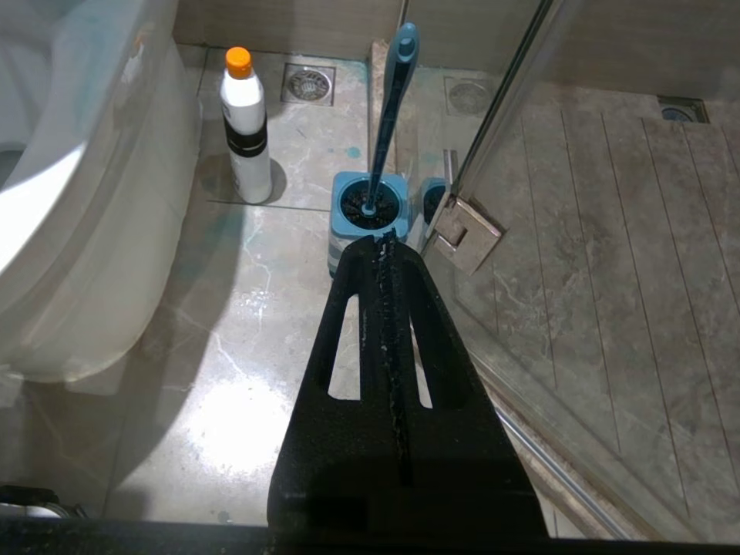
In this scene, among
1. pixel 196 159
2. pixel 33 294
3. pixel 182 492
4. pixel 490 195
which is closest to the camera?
pixel 33 294

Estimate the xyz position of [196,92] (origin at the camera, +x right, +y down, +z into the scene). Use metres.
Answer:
(-0.328, -0.351, 0.913)

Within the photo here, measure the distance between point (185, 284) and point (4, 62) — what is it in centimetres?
36.8

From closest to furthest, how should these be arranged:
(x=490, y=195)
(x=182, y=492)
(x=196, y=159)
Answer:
(x=490, y=195), (x=182, y=492), (x=196, y=159)

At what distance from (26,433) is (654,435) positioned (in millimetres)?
855

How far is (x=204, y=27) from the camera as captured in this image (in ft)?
3.035

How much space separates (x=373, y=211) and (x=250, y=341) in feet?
0.885

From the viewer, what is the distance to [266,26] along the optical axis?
0.931 metres

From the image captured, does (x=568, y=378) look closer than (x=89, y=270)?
No

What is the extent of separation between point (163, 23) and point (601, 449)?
747 mm

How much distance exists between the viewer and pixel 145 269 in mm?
684

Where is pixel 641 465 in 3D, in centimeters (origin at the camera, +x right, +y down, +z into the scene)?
(36.4, 25.4, 69.1)

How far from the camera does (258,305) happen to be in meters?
0.761

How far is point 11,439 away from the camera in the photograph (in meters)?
0.633

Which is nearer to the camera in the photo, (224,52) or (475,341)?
(475,341)

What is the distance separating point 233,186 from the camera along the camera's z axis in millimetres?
839

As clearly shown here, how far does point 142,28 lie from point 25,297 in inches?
10.50

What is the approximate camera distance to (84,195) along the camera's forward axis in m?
0.385

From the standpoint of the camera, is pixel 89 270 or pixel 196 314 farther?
pixel 196 314

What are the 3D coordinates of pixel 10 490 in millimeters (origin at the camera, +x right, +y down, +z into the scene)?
(-351, 209, 452)

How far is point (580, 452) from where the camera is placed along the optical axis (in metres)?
0.687

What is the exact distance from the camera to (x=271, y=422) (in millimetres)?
691

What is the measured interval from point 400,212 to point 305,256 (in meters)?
0.215
